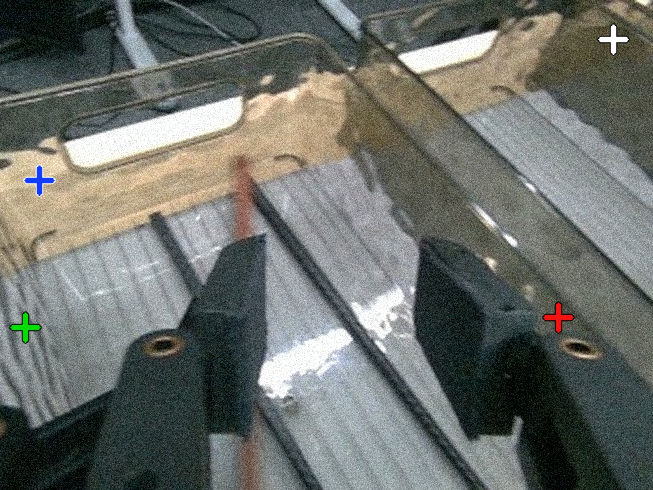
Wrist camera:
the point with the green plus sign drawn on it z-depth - 5.8 inches
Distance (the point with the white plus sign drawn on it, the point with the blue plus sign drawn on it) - 12.8 inches
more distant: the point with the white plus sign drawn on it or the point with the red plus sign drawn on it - the point with the white plus sign drawn on it
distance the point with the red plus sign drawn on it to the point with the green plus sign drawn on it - 7.1 inches
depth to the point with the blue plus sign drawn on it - 7.2 inches
